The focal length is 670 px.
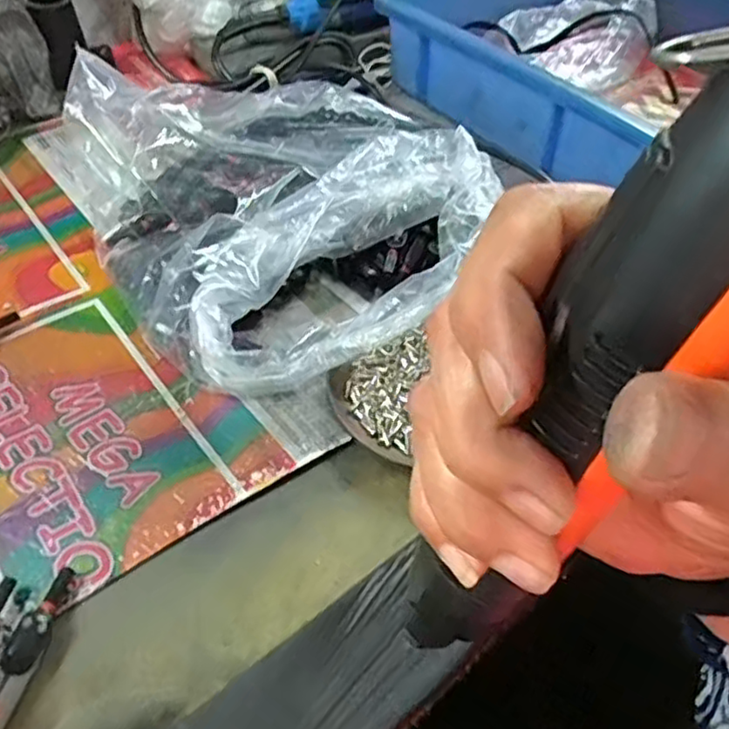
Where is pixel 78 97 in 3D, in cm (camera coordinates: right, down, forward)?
(-18.8, -17.6, 44.1)

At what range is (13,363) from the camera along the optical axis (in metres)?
0.375

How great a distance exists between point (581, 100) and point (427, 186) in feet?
0.385

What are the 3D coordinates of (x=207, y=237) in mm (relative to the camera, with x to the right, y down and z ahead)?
(-97, -78, 413)

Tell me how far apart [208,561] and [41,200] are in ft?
1.097

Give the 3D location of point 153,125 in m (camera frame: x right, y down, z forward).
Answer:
(-0.140, -0.159, 0.446)

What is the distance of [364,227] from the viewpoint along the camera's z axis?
16.46 inches

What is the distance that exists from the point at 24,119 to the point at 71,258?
0.673ft

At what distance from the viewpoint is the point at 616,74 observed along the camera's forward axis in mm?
654

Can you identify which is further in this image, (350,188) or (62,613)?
(350,188)

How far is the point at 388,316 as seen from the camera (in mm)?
359

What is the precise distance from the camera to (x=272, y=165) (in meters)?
0.444

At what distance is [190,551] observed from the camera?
297 mm

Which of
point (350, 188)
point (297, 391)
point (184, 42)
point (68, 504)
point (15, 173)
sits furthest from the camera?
point (184, 42)

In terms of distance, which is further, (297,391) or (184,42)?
(184,42)

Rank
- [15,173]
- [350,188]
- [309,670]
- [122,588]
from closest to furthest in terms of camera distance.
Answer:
[309,670], [122,588], [350,188], [15,173]

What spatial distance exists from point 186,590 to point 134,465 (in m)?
0.075

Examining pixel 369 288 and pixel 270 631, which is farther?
pixel 369 288

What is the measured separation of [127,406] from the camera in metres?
0.355

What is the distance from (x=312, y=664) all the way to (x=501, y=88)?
0.429 metres

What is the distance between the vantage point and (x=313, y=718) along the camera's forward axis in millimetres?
243

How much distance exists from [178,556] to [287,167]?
260mm

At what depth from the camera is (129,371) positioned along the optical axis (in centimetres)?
37.3
